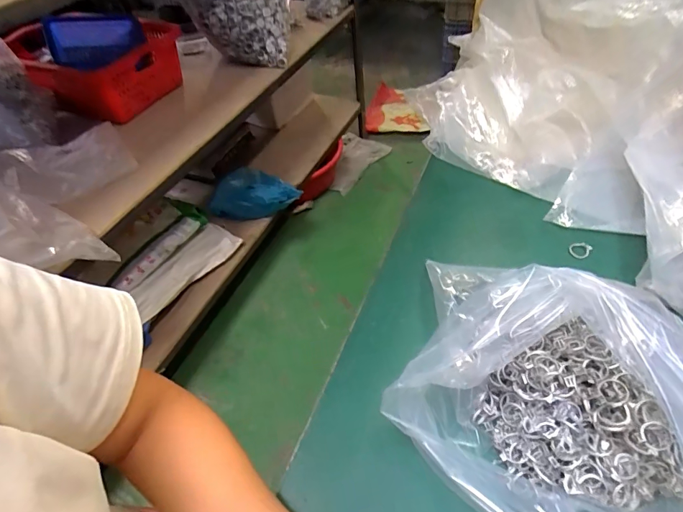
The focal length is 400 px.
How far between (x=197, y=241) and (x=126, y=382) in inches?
38.62

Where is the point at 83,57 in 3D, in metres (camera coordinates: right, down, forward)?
(-0.747, -0.572, 1.146)

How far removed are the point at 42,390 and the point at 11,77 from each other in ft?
3.743

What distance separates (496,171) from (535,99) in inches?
4.34

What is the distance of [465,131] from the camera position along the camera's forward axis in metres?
0.604

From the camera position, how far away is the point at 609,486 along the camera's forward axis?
286 mm

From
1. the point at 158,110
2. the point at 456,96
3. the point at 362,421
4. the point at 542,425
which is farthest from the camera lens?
the point at 158,110

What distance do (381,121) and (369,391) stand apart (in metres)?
1.618

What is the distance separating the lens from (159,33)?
113.1cm

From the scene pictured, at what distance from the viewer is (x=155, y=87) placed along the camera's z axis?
1.106 meters

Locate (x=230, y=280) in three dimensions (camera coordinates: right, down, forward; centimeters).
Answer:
(-33.5, 7.2, 120.5)

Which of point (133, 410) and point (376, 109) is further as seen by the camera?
point (376, 109)

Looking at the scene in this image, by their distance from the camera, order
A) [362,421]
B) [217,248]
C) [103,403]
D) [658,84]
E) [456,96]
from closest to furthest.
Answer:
[103,403], [362,421], [658,84], [456,96], [217,248]

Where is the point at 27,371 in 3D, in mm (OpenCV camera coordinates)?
(-158, 58, 200)

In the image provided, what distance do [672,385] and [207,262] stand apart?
1109 mm

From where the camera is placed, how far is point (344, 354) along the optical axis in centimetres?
42.6

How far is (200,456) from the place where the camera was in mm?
309

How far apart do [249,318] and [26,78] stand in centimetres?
89.3

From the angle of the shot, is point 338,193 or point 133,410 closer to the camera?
point 133,410

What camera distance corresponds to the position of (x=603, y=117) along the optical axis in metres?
0.534

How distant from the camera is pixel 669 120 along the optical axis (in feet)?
1.691

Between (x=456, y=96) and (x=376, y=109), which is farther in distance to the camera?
(x=376, y=109)

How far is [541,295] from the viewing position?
27.6cm
